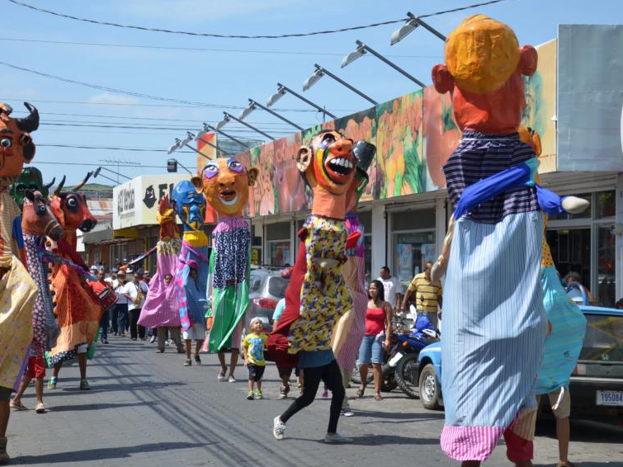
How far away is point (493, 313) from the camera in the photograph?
16.7 ft

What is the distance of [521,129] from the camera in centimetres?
718

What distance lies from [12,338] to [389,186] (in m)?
12.3

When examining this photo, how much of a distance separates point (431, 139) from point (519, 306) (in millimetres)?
11983

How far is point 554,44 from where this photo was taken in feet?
42.7

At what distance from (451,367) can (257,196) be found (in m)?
22.9

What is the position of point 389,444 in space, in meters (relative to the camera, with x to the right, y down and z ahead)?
(0.74, 1.99, 8.23)

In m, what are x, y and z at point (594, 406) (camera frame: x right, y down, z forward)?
(2.78, 1.70, 8.61)

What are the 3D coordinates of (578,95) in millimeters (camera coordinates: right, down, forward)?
(3880, -2011, 12840)

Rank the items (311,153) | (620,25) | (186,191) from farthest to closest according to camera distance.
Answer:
(186,191)
(620,25)
(311,153)

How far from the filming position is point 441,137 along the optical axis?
16.5 m

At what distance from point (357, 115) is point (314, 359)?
1282cm

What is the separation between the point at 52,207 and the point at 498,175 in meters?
8.88

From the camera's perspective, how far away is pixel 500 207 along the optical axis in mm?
5276

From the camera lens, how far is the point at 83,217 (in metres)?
12.8

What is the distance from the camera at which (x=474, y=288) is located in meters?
5.17

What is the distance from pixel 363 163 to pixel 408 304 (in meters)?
5.34

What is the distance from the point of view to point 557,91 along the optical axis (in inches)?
506

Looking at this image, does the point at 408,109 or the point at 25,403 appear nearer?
the point at 25,403

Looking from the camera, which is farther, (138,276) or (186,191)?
(138,276)

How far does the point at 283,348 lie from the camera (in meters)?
8.33

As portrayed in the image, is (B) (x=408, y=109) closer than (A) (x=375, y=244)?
Yes

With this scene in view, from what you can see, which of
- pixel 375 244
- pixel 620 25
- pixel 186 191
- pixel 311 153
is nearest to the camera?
pixel 311 153
